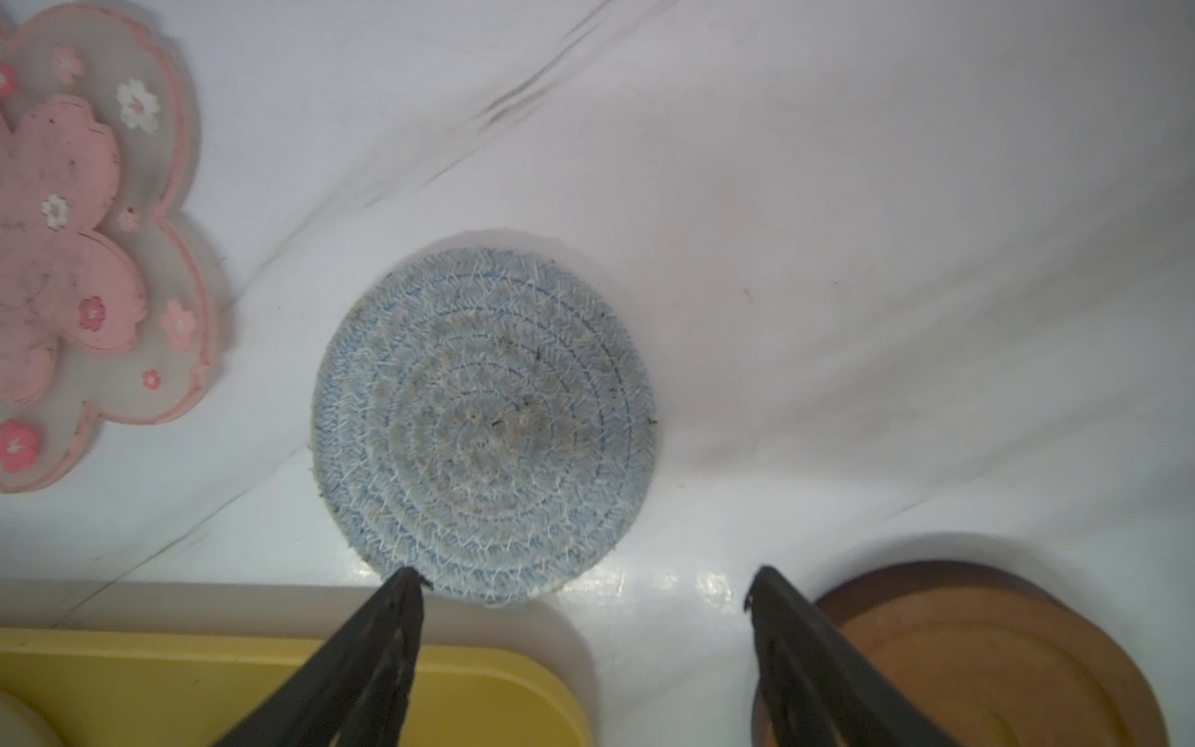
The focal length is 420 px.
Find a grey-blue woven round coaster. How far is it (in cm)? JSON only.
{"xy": [483, 408], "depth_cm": 13.0}
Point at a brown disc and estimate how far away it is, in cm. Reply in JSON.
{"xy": [1006, 667], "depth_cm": 12.0}
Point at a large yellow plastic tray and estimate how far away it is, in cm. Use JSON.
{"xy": [118, 688], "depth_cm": 15.1}
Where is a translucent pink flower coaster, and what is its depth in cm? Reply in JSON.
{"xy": [106, 309], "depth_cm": 13.4}
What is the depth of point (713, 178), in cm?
11.4
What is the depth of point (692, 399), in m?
0.123
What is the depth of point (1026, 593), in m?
0.116
